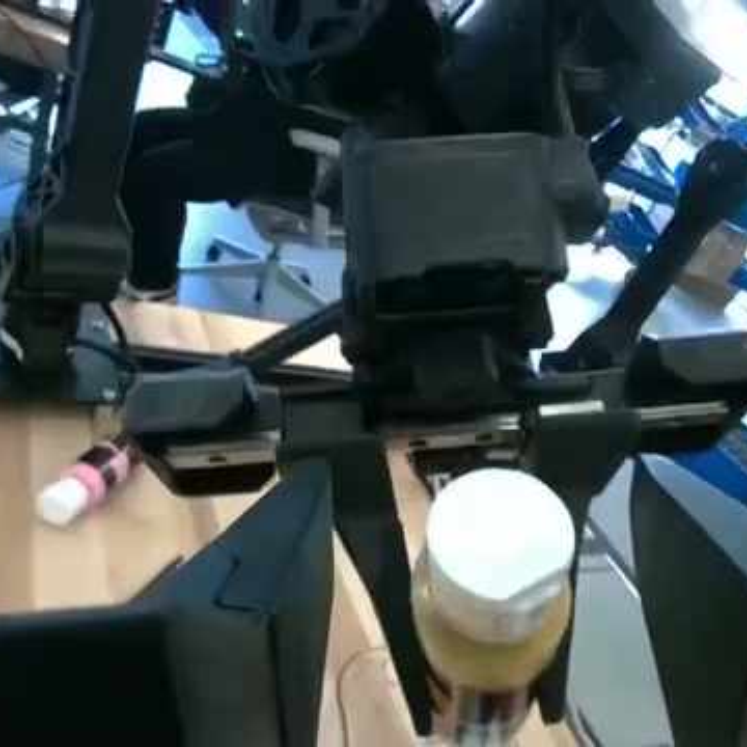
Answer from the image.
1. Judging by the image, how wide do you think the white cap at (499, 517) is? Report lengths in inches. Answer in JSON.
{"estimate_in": 1.0}
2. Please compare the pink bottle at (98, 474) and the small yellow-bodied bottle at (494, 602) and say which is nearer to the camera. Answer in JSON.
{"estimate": "small yellow-bodied bottle"}
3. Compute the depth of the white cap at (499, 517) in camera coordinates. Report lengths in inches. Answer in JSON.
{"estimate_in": 4.8}
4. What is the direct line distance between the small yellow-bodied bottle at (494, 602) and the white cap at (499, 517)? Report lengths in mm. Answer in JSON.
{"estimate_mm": 15}
